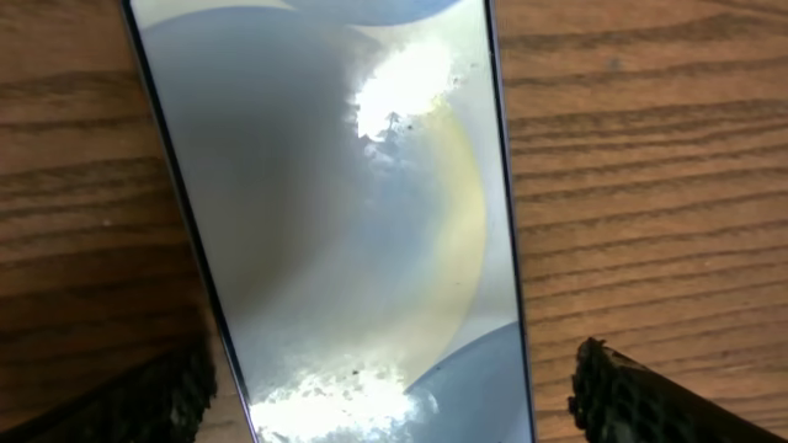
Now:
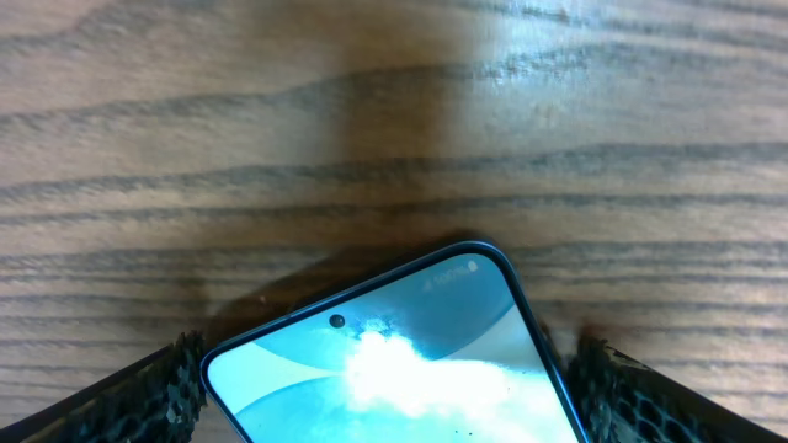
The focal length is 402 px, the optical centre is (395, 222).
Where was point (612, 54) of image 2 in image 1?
out of view
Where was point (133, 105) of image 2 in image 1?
out of view
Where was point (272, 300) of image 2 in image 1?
[119, 223]
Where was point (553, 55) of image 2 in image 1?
out of view
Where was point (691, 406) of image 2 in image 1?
on the gripper
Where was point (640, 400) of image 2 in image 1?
on the gripper
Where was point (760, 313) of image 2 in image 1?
[560, 177]
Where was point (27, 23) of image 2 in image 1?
out of view
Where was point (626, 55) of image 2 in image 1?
out of view
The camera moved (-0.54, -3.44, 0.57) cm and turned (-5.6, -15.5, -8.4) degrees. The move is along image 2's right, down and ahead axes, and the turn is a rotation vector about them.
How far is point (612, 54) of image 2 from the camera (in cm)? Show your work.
In image 1: out of view, so can't triangulate
Depth by eye ≈ 7.5 cm
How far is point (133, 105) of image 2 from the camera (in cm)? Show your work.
In image 1: out of view, so can't triangulate
Depth by eye ≈ 8.2 cm
